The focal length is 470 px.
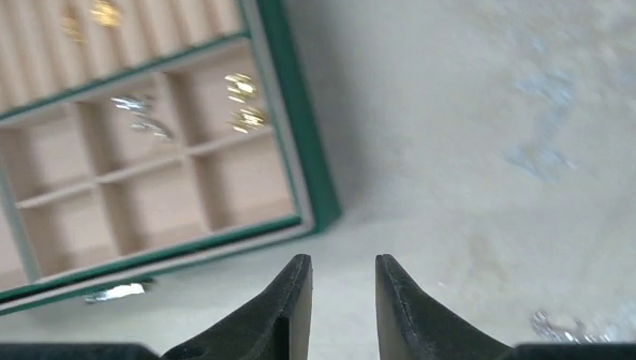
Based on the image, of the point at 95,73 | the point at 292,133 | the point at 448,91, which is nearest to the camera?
the point at 292,133

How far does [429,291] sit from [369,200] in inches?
2.47

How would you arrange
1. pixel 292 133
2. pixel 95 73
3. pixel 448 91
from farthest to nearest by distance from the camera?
pixel 448 91 → pixel 95 73 → pixel 292 133

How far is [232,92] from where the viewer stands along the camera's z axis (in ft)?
0.759

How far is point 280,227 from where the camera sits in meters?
0.215

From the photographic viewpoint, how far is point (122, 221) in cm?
24.4

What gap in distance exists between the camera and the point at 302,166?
0.215 m

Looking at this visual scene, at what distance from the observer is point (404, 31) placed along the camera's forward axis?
25.7 centimetres

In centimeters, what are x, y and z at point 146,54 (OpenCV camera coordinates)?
(-8.0, -5.9, 22.8)

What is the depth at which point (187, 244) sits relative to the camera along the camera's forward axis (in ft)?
0.738

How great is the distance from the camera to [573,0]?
23.9 cm

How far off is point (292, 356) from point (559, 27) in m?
0.229

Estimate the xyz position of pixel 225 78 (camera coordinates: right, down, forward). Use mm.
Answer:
(-44, -48, 231)

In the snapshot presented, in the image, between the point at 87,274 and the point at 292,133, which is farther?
the point at 87,274

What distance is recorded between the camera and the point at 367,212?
0.265m

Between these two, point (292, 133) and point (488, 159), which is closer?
point (292, 133)

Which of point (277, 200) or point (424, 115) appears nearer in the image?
point (277, 200)

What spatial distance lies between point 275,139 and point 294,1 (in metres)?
0.092

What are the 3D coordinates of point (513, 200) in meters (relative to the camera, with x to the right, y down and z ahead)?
(0.107, 0.011, 0.249)

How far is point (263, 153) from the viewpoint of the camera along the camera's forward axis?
8.98 inches

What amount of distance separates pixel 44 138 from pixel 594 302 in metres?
0.307

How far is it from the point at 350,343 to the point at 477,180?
0.120 metres

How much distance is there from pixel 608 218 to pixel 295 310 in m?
0.213
